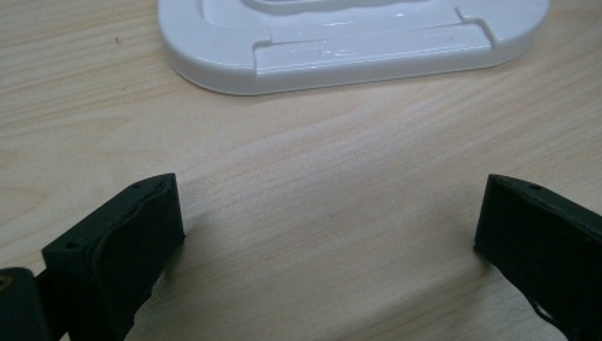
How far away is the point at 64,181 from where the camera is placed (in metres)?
0.11

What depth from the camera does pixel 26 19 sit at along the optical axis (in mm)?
144

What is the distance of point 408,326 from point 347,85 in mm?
87

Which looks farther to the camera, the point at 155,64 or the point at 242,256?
the point at 155,64

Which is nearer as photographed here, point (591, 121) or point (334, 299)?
point (334, 299)

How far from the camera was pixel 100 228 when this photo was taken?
0.06 m

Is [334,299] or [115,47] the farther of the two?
[115,47]

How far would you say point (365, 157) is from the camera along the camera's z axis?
0.361ft

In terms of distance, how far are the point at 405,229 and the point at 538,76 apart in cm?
9.2

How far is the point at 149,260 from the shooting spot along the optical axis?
0.234 feet

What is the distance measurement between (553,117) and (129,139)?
0.16 m

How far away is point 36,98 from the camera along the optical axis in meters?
0.12

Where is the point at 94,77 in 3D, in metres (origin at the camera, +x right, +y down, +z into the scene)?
(-0.086, -0.039, 0.128)

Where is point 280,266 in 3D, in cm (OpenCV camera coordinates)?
(-0.6, 2.9, 9.3)

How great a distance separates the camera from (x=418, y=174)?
10.7 cm

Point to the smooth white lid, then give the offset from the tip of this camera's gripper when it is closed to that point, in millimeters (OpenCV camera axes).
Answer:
[341, 43], offset (6, -56, 8)

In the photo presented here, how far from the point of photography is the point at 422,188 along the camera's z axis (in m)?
0.10
